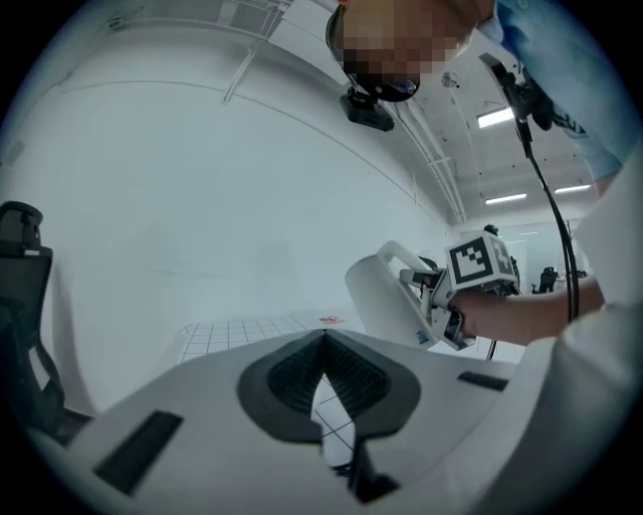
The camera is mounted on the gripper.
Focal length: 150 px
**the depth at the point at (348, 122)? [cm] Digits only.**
103.2

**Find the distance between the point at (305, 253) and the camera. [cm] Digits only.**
89.4

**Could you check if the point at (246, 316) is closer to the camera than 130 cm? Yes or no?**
Yes

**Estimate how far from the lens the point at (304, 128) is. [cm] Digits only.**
81.8

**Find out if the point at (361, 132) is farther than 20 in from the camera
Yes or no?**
Yes

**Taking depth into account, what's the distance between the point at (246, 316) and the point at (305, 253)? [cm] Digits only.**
47.4

